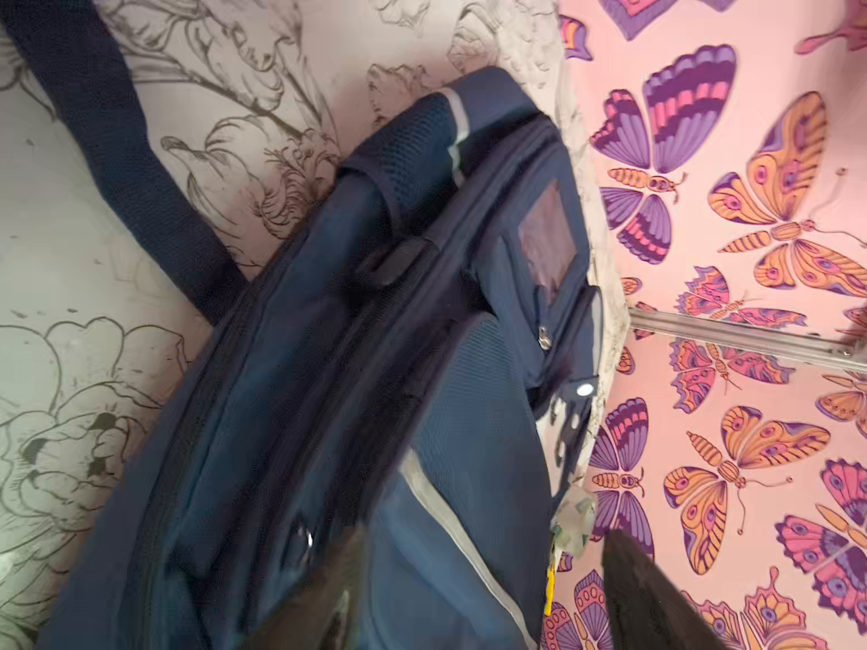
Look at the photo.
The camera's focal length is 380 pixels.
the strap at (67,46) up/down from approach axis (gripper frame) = 0.111 m up
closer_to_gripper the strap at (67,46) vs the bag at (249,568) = The bag
